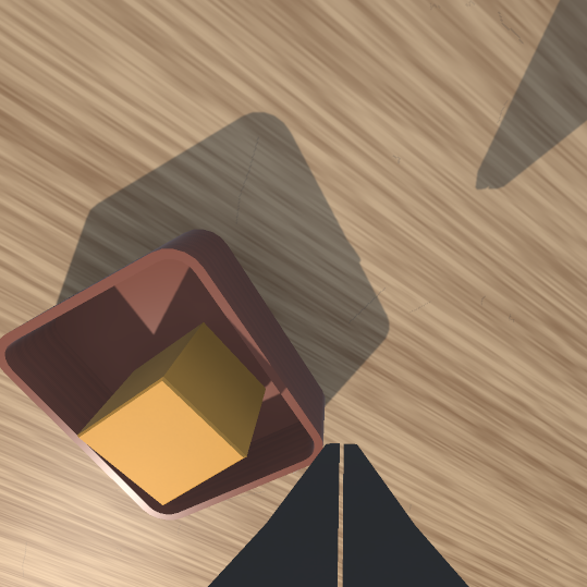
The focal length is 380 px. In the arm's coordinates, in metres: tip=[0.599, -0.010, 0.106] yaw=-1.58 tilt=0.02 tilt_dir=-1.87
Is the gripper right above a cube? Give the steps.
Cube: pixel (179, 416)
Spot straight below the gripper: (339, 357)
Error right in the image ≈ -0.048 m
Error up in the image ≈ 0.004 m
Image right, in the arm's axes = (cos(yaw), sin(yaw)) = (cos(-1.58), sin(-1.58)) = (-0.009, -1.000)
Image up, in the arm's axes = (-sin(yaw), cos(yaw)) = (1.000, -0.009)
Move = error right · image right + error up · image up = -0.048 · (-0.009, -1.000) + 0.004 · (1.000, -0.009) = (0.004, 0.048) m
Target = tip + move = (0.599, -0.010) + (0.004, 0.048) = (0.603, 0.038) m
Distance to move = √(0.004² + 0.048²) = 0.048 m
Lined up (within 0.02 m)? 0.048 ≥ 0.02, so no
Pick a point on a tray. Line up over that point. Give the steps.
Tray: pixel (145, 327)
Spot straight below the gripper: (339, 357)
Error right in the image ≈ -0.073 m
Error up in the image ≈ 0.014 m
Image right, in the arm's axes = (cos(yaw), sin(yaw)) = (cos(-1.58), sin(-1.58)) = (-0.009, -1.000)
Image up, in the arm's axes = (-sin(yaw), cos(yaw)) = (1.000, -0.009)
Move = error right · image right + error up · image up = -0.073 · (-0.009, -1.000) + 0.014 · (1.000, -0.009) = (0.015, 0.073) m
Target = tip + move = (0.599, -0.010) + (0.015, 0.073) = (0.614, 0.063) m
Distance to move = √(0.015² + 0.073²) = 0.075 m
Lined up to begin with (within 0.02 m)? 0.075 ≥ 0.02, so no
